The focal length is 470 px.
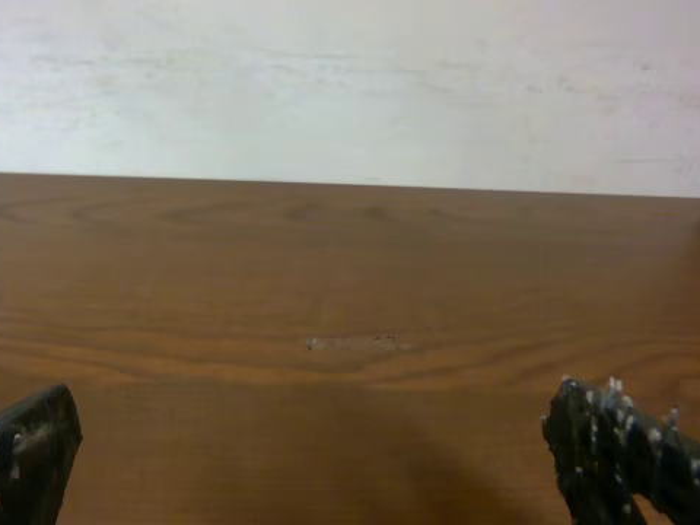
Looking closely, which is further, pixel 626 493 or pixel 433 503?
pixel 433 503

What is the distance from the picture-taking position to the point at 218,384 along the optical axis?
314 millimetres

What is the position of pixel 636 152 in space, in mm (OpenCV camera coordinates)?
(360, -140, 634)

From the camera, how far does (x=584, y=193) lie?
2.161ft

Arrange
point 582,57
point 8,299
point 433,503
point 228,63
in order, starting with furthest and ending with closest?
point 582,57, point 228,63, point 8,299, point 433,503

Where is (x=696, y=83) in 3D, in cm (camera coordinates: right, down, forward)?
(40.5, -21.1, 59.7)

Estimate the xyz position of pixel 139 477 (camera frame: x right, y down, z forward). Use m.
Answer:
(-0.117, 0.119, 0.251)

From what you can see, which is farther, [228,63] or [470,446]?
[228,63]

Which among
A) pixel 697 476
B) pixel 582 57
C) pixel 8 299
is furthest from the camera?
pixel 582 57

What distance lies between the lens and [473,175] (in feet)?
2.066

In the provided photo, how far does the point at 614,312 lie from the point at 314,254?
0.270 metres

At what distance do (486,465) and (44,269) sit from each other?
392 mm

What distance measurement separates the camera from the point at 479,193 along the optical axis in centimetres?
63.4

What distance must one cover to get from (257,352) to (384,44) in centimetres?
38.3

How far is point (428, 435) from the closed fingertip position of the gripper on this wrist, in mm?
224

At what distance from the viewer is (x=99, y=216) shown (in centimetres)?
49.3

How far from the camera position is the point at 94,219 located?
488 millimetres

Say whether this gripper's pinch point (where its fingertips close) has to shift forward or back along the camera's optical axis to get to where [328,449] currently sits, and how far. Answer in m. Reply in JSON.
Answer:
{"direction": "forward", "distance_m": 0.186}

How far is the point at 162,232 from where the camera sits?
0.478 m

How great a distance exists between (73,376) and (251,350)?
0.123m

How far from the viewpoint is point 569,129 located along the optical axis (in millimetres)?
610

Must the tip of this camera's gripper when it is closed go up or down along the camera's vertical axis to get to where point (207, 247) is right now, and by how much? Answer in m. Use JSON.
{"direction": "up", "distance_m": 0.050}

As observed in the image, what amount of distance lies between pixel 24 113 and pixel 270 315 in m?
0.428

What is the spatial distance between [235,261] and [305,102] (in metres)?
0.230

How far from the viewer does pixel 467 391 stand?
13.15 inches

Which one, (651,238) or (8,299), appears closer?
(8,299)

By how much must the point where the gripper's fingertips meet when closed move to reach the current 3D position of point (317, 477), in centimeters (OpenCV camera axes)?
(-0.9, 8.7, 17.1)
